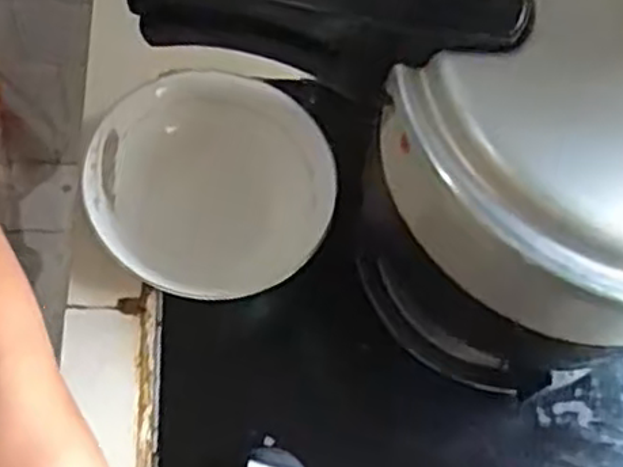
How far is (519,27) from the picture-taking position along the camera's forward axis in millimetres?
398

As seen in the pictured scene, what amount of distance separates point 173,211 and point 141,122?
6.7 centimetres

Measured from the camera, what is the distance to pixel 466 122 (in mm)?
398

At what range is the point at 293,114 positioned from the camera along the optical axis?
0.599 meters

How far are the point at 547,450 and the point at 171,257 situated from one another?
0.276 meters

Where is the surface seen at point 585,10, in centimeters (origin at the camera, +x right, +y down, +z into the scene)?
(13.3, -11.0, 42.8)

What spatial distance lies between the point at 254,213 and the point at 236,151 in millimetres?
48

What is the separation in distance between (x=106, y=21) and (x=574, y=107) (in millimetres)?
504

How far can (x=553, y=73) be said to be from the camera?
406 mm

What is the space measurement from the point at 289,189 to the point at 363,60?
0.177m

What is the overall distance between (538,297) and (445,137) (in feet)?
0.363

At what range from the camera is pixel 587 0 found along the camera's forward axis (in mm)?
430

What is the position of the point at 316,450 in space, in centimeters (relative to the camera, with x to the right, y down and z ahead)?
(0.2, 14.0, 56.4)

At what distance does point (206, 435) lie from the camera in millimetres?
557

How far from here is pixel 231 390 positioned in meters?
0.577

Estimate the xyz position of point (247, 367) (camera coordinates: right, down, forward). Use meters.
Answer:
(-0.045, 0.091, 0.586)

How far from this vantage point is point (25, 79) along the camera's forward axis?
121.9 centimetres

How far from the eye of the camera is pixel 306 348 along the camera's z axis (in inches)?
23.40
